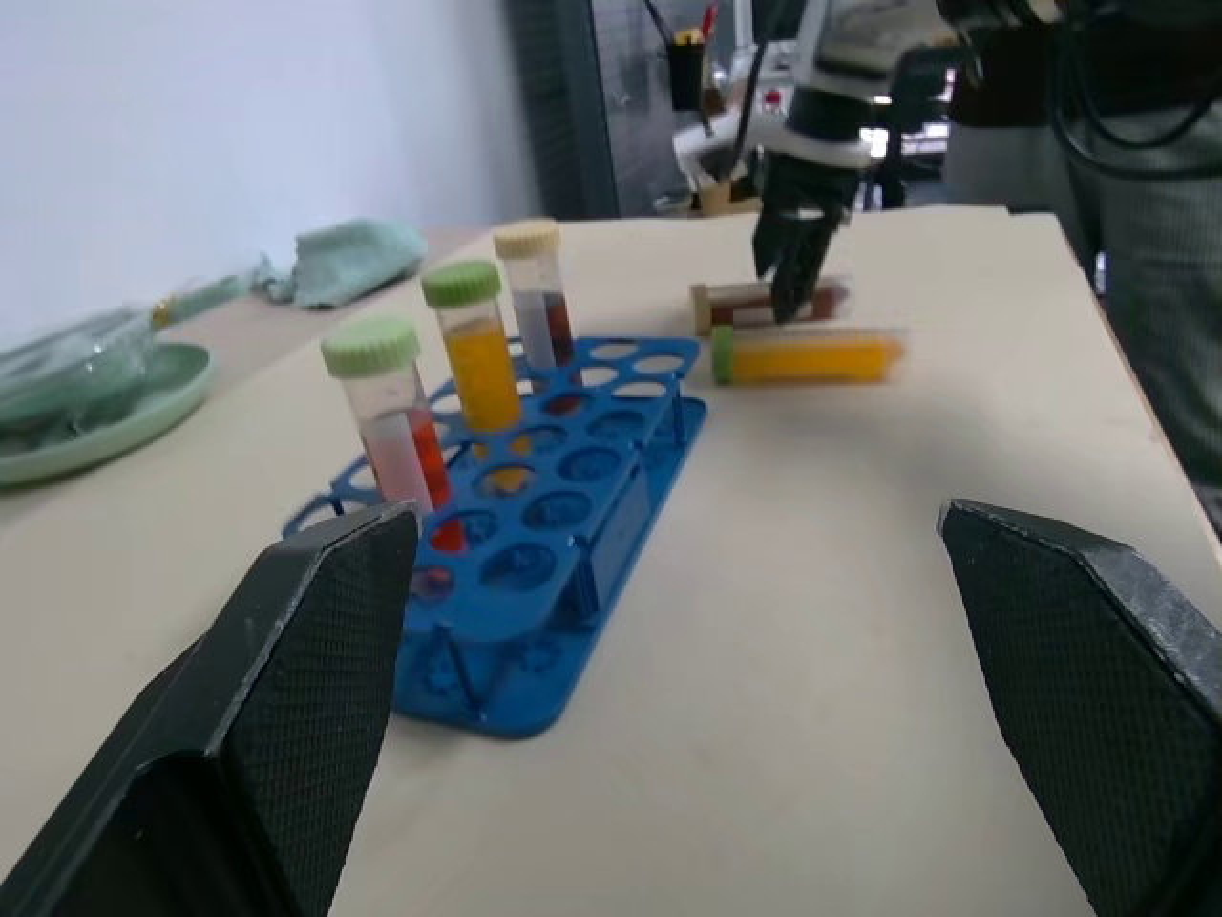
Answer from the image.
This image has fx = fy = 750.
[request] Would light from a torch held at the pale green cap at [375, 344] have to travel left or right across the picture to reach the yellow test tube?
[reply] right
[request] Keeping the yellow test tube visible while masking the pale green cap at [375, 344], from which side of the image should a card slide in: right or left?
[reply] left
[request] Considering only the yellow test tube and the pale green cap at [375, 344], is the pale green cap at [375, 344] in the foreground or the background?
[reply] the foreground
